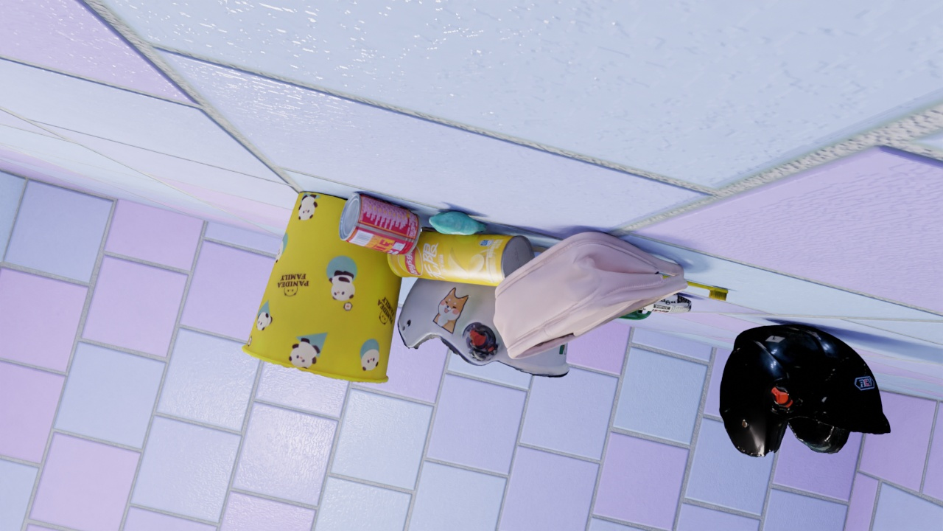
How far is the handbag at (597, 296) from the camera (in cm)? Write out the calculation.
Edges: (504, 346), (680, 266)
Real size across the view ~ 23.5 cm
Size in pixels = sqrt((680 - 504)**2 + (346 - 266)**2) = 193 px
Focal length ~ 680 px
Depth = focal length * real size / size in pixels = 680 * 23.5 / 193 = 82.8 cm
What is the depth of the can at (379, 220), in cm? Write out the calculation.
Edges: (341, 213), (418, 238)
Real size across the view ~ 10.8 cm
Size in pixels = sqrt((418 - 341)**2 + (238 - 213)**2) = 81 px
Depth = focal length * real size / size in pixels = 680 * 10.8 / 81 = 90.7 cm
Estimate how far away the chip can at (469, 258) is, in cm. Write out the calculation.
Edges: (387, 254), (525, 263)
Real size across the view ~ 19.0 cm
Size in pixels = sqrt((525 - 387)**2 + (263 - 254)**2) = 138 px
Depth = focal length * real size / size in pixels = 680 * 19.0 / 138 = 93.6 cm
